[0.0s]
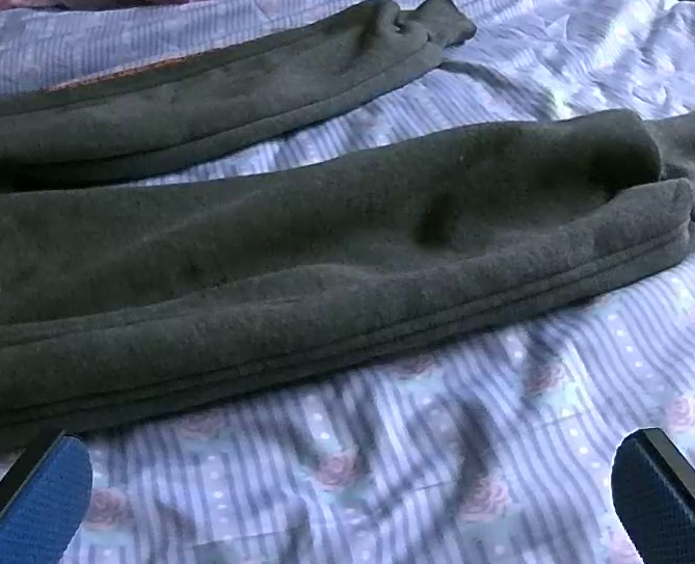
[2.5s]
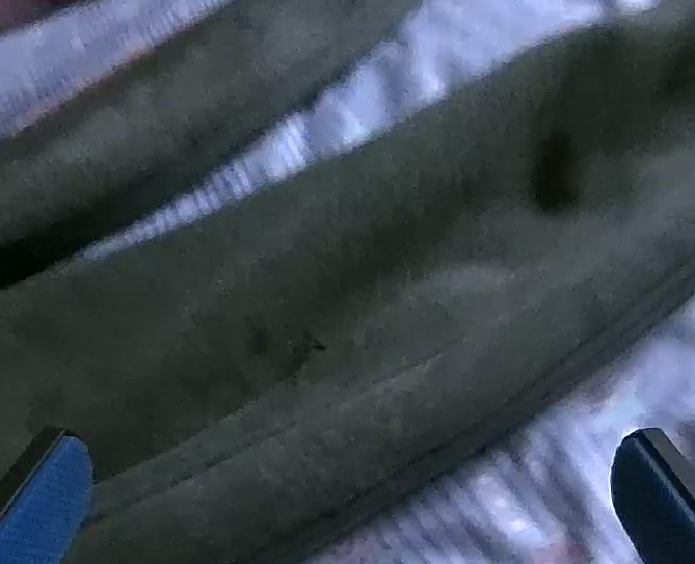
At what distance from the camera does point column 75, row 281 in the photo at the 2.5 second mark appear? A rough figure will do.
285 millimetres
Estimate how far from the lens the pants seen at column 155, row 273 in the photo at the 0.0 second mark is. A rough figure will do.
331 millimetres
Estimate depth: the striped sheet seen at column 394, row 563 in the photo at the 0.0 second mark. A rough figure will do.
228 millimetres
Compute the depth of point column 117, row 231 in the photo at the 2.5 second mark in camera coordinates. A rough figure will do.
329 millimetres
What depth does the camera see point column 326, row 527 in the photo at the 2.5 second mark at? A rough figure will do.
188 millimetres
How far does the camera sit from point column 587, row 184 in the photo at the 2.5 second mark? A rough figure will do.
253 millimetres
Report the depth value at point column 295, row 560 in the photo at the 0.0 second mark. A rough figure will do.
232 millimetres
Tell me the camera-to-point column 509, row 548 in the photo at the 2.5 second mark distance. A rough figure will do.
190 millimetres
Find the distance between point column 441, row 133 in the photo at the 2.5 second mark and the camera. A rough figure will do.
262 millimetres
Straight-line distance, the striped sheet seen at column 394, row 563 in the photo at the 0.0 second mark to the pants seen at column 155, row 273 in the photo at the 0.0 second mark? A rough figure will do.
192 millimetres
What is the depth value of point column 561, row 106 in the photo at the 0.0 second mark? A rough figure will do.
476 millimetres
